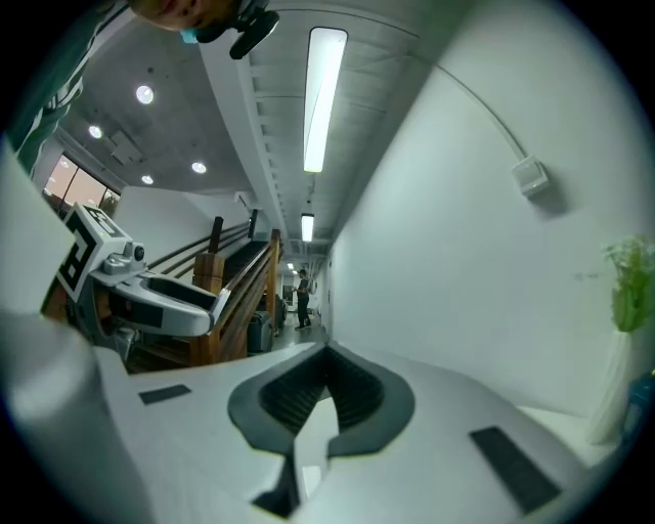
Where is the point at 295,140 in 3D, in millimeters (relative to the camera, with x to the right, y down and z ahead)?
(-355, -1330, 1372)

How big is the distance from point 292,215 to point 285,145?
157.9 cm

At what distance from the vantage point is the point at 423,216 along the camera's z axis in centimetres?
69.8

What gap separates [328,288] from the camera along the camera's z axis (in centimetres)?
385.1

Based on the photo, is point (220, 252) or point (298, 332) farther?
point (298, 332)

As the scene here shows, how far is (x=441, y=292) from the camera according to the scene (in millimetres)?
566

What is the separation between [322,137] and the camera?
1.018m

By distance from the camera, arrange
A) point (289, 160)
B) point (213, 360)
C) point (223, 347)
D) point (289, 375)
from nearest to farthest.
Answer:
1. point (289, 375)
2. point (213, 360)
3. point (223, 347)
4. point (289, 160)

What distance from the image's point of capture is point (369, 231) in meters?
1.421

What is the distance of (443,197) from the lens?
55.1 cm

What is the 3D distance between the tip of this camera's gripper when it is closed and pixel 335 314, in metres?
2.893

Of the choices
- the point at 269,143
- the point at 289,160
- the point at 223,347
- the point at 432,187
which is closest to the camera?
the point at 432,187

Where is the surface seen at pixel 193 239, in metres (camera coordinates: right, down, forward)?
(-2.498, -0.472, 2.325)

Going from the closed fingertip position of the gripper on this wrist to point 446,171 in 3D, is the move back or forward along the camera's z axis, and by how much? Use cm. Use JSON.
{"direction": "forward", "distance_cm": 40.7}

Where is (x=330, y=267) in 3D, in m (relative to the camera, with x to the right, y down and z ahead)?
(0.035, 0.056, 3.724)

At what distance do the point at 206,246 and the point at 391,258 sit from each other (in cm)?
340.9

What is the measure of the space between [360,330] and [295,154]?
2.085 m

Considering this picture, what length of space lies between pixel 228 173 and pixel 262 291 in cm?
218.2

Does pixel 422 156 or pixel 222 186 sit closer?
pixel 422 156

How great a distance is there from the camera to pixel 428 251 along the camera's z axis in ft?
2.174

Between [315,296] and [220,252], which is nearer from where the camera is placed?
[220,252]

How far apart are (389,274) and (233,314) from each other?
1.544m

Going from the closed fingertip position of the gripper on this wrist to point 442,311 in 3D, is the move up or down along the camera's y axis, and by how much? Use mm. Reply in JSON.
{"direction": "down", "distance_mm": 141}

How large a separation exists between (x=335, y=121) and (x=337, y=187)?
40.62 inches

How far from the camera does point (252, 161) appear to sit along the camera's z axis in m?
1.369

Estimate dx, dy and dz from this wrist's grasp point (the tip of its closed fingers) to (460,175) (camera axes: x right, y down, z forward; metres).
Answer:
(0.523, -0.406, 0.342)

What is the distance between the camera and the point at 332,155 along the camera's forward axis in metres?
1.566
